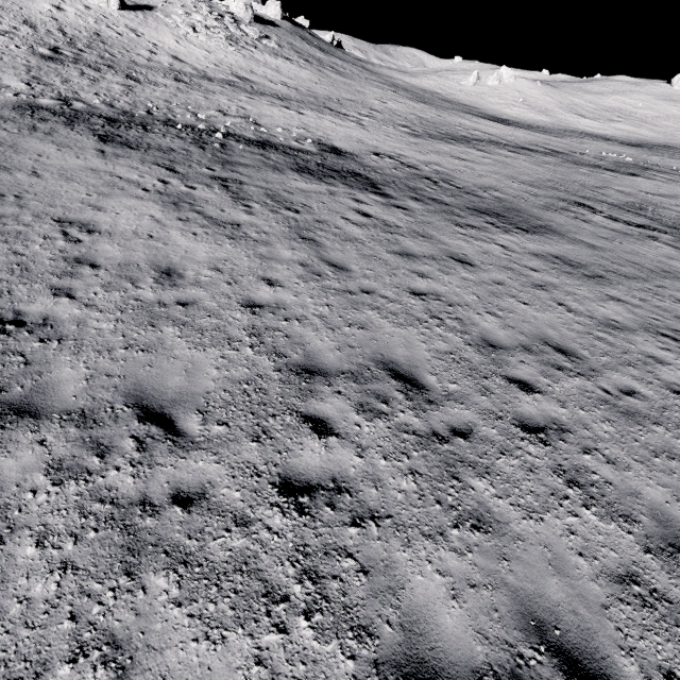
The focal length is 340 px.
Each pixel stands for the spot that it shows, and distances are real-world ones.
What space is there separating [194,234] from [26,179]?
585cm

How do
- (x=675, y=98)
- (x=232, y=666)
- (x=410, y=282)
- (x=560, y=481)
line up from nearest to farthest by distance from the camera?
1. (x=232, y=666)
2. (x=560, y=481)
3. (x=410, y=282)
4. (x=675, y=98)

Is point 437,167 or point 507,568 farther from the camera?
point 437,167

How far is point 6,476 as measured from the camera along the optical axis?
4055 mm

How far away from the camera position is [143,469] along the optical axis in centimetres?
436

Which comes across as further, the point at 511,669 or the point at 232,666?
the point at 511,669

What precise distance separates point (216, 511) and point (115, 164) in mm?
13470

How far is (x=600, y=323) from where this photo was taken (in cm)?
885

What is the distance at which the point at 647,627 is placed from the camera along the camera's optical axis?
386 cm

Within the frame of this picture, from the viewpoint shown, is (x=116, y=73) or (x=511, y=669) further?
(x=116, y=73)

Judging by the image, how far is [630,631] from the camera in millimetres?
3799

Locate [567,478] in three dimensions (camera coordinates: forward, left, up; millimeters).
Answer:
(5176, -3469, -2111)

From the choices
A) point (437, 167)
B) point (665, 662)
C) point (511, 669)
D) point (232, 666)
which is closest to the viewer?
point (232, 666)

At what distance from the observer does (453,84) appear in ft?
216

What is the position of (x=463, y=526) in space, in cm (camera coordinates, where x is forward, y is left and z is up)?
(440, -160, -241)

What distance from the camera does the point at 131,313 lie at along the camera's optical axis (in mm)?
6512

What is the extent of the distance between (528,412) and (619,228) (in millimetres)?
14624

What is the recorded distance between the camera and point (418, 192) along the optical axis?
15.2 metres

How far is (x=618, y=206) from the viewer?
1845 centimetres

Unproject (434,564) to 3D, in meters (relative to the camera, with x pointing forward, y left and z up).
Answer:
(4.02, -1.11, -2.65)

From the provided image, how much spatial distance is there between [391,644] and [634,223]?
20.8m

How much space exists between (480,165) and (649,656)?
23519 mm

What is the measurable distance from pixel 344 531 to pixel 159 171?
44.5 feet
